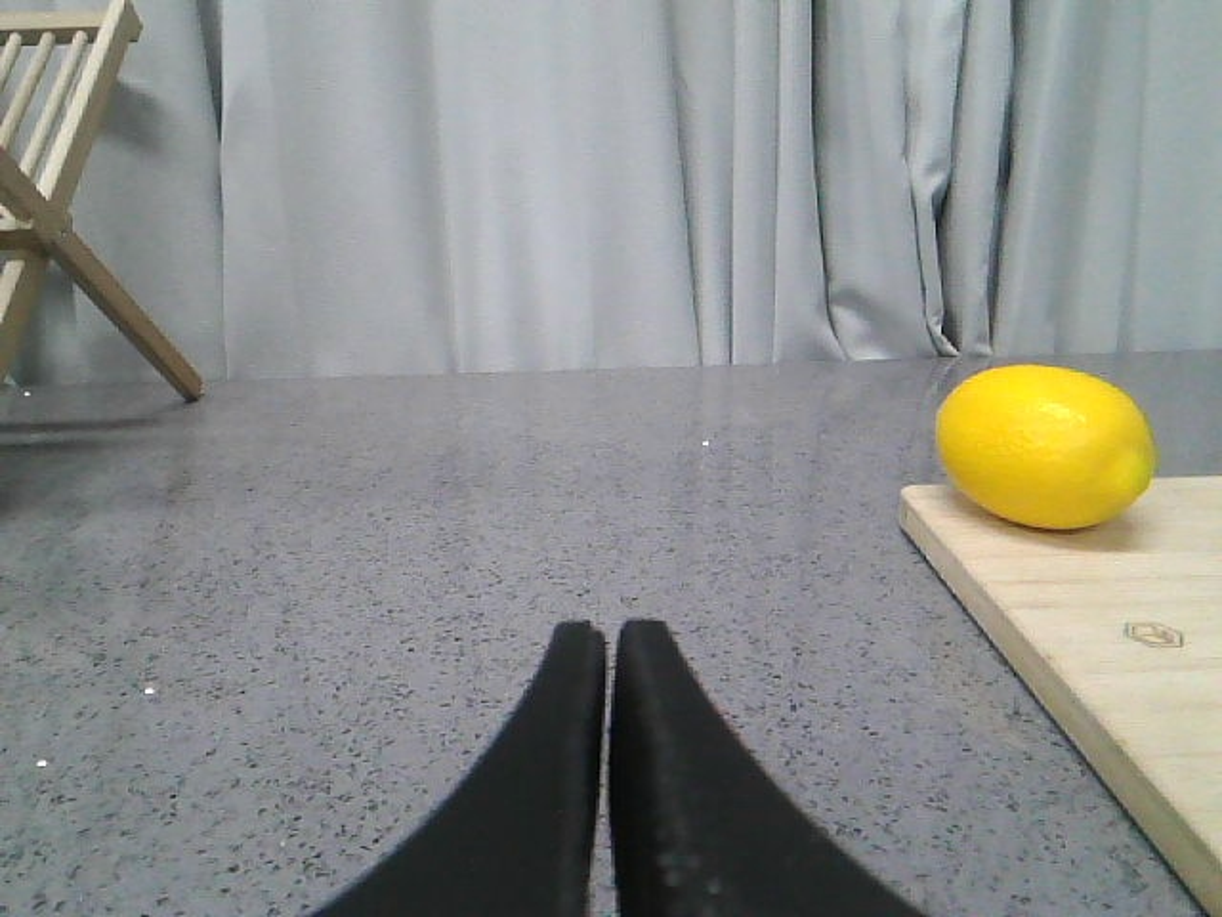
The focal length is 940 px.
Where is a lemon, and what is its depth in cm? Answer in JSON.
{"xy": [1045, 446], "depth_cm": 35.4}
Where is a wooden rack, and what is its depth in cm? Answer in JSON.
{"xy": [67, 182], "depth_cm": 54.1}
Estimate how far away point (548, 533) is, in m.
0.443
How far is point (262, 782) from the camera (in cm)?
27.7
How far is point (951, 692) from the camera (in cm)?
30.9
